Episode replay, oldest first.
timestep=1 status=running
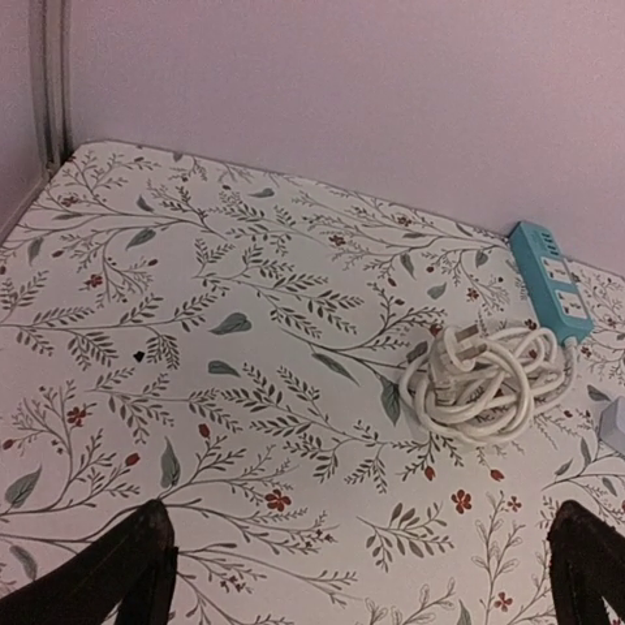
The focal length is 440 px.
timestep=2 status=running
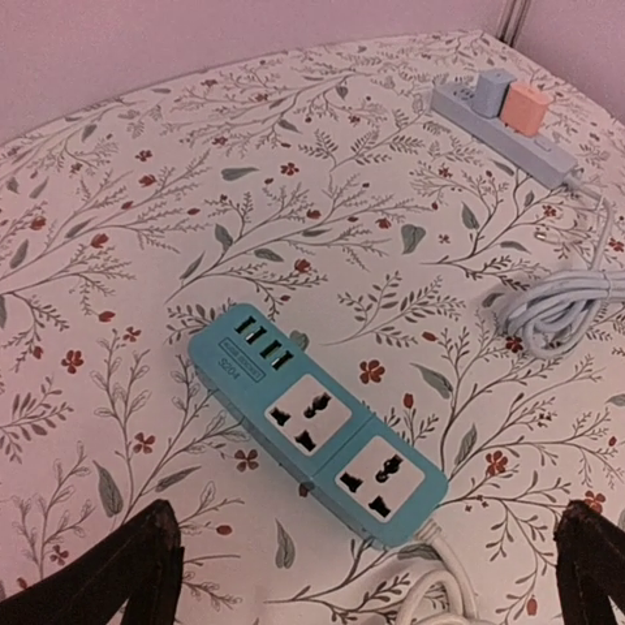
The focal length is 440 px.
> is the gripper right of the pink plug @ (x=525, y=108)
no
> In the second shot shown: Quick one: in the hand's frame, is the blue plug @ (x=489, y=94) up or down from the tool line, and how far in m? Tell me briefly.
Estimate: 0.111 meters up.
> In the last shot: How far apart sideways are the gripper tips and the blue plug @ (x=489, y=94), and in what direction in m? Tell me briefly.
Approximately 0.121 meters to the right.
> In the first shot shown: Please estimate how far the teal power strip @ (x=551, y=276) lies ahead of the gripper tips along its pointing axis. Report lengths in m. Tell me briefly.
Looks like 0.359 meters.
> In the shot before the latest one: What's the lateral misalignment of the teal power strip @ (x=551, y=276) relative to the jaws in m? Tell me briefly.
Close to 0.204 meters to the right.
